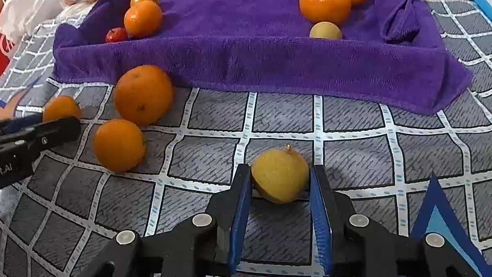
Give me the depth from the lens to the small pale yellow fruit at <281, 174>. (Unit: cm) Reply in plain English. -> The depth of the small pale yellow fruit at <281, 174> is 10.8 cm.
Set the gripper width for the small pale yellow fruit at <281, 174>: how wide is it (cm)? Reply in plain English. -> Side to side, the width of the small pale yellow fruit at <281, 174> is about 2.5 cm.
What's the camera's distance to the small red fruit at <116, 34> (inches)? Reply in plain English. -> The small red fruit at <116, 34> has a depth from the camera of 8.0 in.
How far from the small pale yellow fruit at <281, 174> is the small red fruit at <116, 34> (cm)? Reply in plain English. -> A straight line from the small red fruit at <116, 34> to the small pale yellow fruit at <281, 174> would be 21.3 cm long.
